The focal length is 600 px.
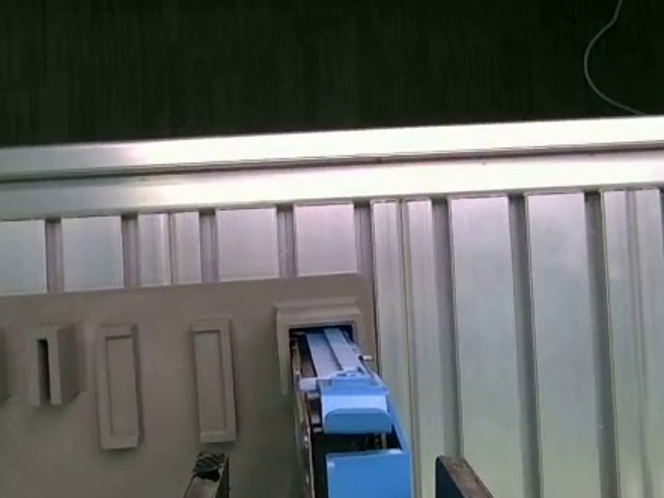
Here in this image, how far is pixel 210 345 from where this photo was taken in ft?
0.94

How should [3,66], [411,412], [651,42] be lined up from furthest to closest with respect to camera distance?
[651,42], [3,66], [411,412]

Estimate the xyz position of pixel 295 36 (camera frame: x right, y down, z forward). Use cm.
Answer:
(-6.8, -39.7, 109.1)

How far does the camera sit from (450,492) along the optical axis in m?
0.13

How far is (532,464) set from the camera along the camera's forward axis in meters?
0.32

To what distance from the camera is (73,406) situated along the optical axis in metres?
0.29

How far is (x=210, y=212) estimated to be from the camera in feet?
0.99

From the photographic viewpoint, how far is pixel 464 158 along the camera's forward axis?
1.019ft

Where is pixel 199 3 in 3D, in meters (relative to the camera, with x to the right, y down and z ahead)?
(-0.248, -0.459, 1.075)

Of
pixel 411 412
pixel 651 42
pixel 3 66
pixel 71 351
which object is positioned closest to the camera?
pixel 71 351

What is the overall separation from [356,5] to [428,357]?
94.3 cm

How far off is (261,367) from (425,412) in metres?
0.09

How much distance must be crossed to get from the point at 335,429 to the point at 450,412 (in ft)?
0.58

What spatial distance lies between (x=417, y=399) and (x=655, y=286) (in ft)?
0.45

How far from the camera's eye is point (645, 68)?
1154 millimetres

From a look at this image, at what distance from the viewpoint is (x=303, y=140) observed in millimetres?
302

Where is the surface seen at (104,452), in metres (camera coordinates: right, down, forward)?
(-0.113, 0.101, 0.292)

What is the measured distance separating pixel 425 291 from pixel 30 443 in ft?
0.69

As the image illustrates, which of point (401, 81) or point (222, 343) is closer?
point (222, 343)

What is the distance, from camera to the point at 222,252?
0.30 m

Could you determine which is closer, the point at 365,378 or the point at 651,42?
the point at 365,378

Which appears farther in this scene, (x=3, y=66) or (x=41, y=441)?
(x=3, y=66)

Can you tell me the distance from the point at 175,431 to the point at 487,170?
205 mm
